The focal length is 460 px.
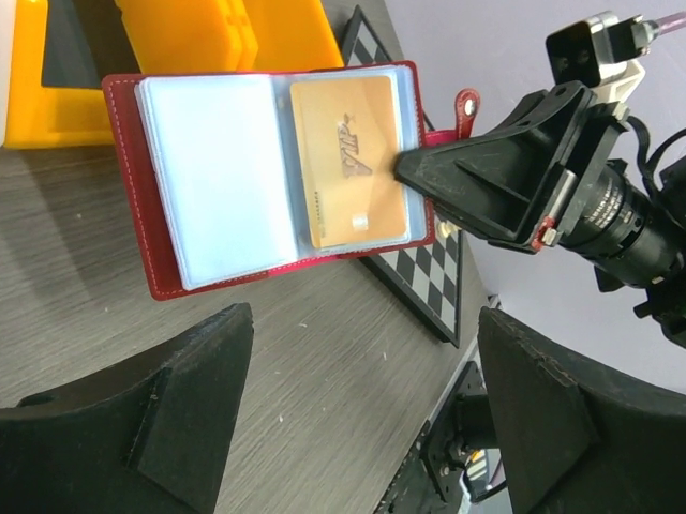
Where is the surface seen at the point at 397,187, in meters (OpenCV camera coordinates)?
(0.030, -0.038, 0.253)

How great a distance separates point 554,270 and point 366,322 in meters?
0.43

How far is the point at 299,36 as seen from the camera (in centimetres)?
38.1

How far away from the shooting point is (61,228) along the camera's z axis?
250 millimetres

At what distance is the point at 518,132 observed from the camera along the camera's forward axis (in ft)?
0.82

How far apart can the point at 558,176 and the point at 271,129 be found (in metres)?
0.16

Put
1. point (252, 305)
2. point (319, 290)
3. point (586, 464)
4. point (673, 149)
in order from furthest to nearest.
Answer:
point (673, 149) → point (319, 290) → point (252, 305) → point (586, 464)

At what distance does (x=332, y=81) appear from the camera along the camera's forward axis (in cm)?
23.5

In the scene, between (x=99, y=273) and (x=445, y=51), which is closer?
(x=99, y=273)

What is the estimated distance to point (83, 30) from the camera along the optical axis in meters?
0.28

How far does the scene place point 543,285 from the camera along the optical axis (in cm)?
75.6

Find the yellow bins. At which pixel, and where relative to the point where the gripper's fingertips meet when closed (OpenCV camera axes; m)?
[185, 32], offset (-0.101, -0.155, 0.137)

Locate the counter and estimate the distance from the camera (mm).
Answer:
[25,268], 232 mm

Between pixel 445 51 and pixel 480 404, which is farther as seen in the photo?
pixel 445 51

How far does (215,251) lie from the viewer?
22.3 centimetres

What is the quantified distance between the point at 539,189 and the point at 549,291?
564 millimetres

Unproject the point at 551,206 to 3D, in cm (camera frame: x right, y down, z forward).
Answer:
(11.5, -2.8, 24.9)

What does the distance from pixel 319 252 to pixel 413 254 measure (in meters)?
0.30

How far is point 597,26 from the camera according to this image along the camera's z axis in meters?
0.27
